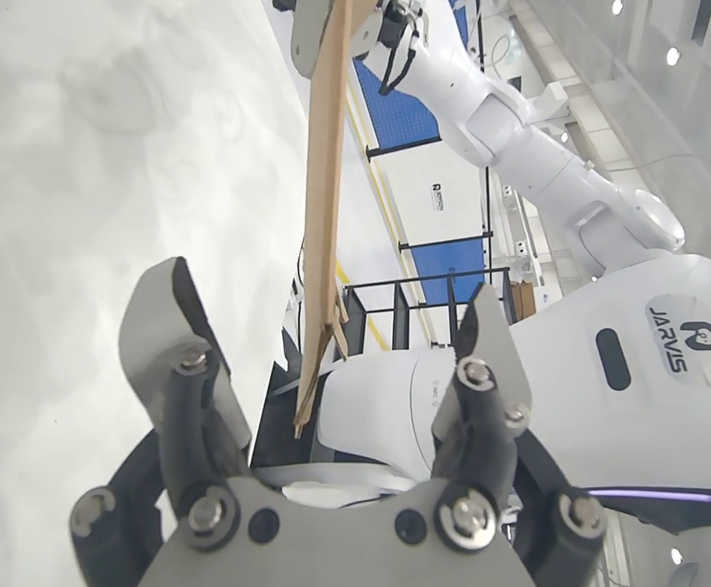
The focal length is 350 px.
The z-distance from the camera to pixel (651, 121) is 402 centimeters.
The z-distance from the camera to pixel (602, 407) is 36 centimeters.
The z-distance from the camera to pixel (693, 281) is 36 centimeters.
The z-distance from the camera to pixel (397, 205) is 391 centimeters.
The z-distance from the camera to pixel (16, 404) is 18 centimeters.
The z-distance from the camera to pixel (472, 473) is 7 centimeters.
